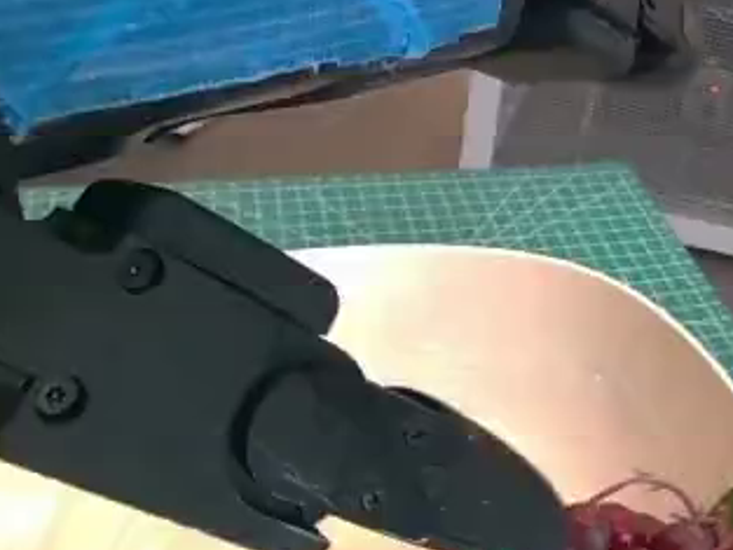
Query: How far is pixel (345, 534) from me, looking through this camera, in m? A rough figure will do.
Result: Its depth is about 0.30 m.
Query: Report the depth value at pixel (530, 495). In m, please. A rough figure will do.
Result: 0.14 m from the camera.
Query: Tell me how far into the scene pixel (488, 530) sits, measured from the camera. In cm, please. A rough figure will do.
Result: It's 13 cm away.
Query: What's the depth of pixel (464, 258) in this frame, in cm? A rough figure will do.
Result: Looks like 33 cm.
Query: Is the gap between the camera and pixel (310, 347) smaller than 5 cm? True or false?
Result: False
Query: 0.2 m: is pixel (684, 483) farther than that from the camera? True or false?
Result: True
